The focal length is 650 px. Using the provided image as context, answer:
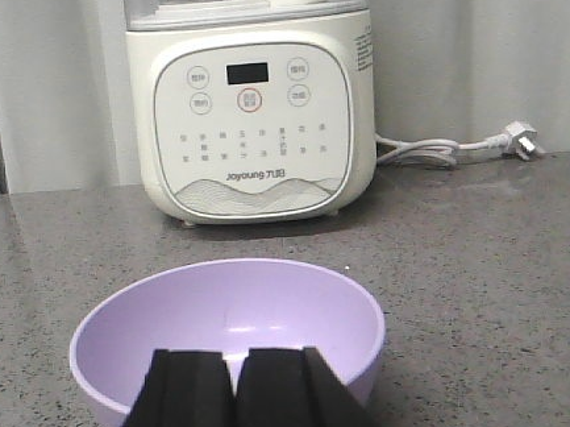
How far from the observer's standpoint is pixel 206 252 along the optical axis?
507 millimetres

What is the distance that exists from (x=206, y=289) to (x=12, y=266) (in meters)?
0.243

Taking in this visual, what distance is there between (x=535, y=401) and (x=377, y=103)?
0.419 meters

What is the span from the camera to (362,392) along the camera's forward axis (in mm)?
249

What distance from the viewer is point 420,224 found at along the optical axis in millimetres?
534

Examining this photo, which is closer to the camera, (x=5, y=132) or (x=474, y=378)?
(x=474, y=378)

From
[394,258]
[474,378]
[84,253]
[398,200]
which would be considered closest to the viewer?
[474,378]

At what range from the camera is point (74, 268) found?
19.56 inches

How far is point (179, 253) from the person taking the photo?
0.507m

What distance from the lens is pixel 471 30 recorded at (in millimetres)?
676

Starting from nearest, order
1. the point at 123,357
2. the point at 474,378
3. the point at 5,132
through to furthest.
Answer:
1. the point at 123,357
2. the point at 474,378
3. the point at 5,132

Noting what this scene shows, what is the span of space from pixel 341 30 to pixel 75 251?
274mm

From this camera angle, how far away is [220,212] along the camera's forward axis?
50.8 centimetres

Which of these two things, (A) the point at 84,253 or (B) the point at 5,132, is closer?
(A) the point at 84,253

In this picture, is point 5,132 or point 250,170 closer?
point 250,170

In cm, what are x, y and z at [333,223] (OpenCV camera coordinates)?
(4.0, 0.8, 54.4)

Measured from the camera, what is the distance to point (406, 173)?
662 mm

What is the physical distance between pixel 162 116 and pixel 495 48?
369 millimetres

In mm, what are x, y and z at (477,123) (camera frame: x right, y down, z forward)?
(198, -93, 698)

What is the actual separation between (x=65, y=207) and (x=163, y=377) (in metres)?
0.578

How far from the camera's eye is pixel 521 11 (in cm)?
66.7

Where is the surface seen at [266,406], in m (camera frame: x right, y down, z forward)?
(-0.003, 0.027, 0.092)

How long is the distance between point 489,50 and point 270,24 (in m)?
0.297
